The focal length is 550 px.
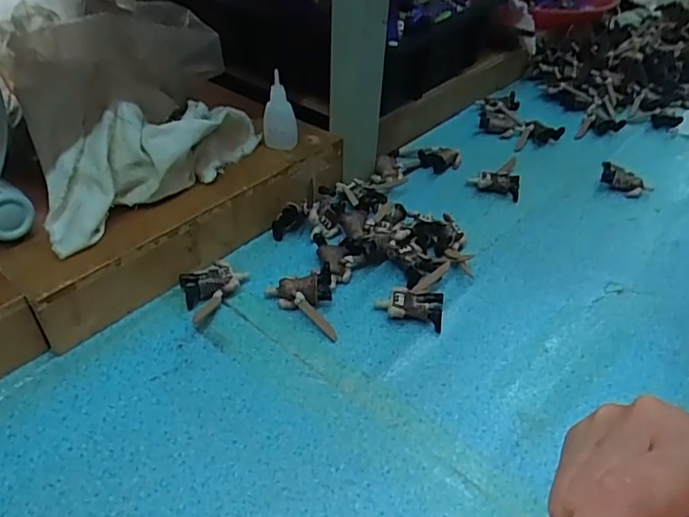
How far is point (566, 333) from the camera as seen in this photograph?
48.8cm

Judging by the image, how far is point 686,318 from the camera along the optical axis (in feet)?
1.68

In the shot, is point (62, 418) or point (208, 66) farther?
point (208, 66)

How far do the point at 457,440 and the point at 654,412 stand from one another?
20.2 cm

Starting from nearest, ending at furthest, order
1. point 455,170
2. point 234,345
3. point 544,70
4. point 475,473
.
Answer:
point 475,473
point 234,345
point 455,170
point 544,70

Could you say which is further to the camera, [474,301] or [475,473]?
[474,301]

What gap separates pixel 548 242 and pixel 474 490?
0.30 meters

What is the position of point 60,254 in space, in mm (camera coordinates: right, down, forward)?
(-227, -4, 442)

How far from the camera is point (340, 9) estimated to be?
22.77 inches

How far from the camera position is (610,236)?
1.978 feet

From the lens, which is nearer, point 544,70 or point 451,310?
point 451,310

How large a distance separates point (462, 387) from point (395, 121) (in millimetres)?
393

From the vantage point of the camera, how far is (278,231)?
566 mm

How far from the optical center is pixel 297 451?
15.31 inches

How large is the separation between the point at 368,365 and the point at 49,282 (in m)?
0.26

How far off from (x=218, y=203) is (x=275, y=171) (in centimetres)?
8.4

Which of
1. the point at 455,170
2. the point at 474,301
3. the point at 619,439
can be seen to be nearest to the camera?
the point at 619,439

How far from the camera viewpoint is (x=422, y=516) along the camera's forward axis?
359mm

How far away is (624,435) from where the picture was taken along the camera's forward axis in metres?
0.22

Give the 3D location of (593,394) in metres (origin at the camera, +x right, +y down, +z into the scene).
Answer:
(0.198, 0.108, 0.441)

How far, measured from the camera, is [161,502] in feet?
1.17

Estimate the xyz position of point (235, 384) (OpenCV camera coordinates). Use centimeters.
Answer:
(-8.5, 9.8, 43.0)

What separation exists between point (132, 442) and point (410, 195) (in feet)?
1.25
